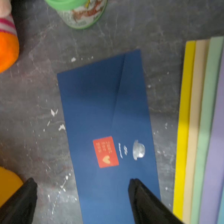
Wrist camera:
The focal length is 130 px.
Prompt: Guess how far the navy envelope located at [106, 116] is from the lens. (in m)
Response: I'd estimate 0.166 meters.

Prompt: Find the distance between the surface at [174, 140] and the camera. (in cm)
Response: Estimated at 16.5 centimeters.

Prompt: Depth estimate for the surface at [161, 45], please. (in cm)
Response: Approximately 15.4 centimeters.

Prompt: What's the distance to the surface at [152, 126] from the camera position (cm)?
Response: Depth: 16.4 centimeters.

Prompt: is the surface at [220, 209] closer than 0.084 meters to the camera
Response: no

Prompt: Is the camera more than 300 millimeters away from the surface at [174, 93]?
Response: no

